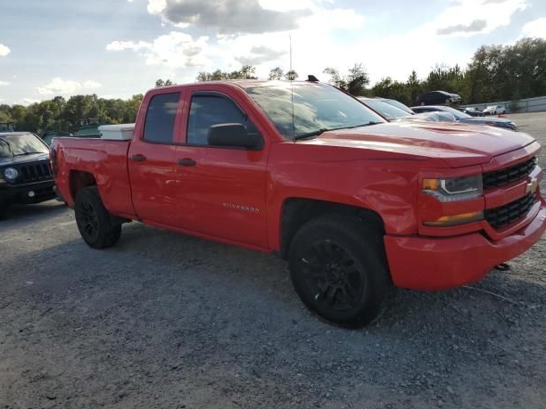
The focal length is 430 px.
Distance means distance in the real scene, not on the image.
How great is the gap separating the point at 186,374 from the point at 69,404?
0.71m

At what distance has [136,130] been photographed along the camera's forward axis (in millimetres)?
4674

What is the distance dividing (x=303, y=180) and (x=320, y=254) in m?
0.56

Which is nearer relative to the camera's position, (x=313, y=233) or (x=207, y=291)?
(x=313, y=233)

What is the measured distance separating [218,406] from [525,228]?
243 cm

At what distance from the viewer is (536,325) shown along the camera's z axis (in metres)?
3.03

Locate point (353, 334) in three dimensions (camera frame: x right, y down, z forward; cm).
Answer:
(59, 95, 313)

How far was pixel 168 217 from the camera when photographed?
14.5ft

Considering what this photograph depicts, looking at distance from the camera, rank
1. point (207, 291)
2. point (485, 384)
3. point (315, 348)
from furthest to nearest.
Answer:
point (207, 291)
point (315, 348)
point (485, 384)

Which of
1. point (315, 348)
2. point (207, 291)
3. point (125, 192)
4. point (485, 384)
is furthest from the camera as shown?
point (125, 192)

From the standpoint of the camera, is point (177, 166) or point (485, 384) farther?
point (177, 166)

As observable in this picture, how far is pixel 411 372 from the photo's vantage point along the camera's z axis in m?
2.68

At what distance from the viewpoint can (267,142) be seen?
3.40 m

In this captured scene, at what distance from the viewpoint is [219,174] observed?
3.73 m

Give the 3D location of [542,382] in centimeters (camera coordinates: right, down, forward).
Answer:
(155, 102, 248)

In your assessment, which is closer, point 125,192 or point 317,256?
point 317,256

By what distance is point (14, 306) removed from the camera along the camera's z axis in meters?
4.08

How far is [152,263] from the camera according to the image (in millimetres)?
4948

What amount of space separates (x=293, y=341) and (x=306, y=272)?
52 centimetres

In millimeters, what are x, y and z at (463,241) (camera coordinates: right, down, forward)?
(1170, 230, 2643)

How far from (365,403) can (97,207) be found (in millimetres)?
4105

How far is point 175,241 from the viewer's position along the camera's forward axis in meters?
5.67

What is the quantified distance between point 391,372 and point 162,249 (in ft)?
11.5
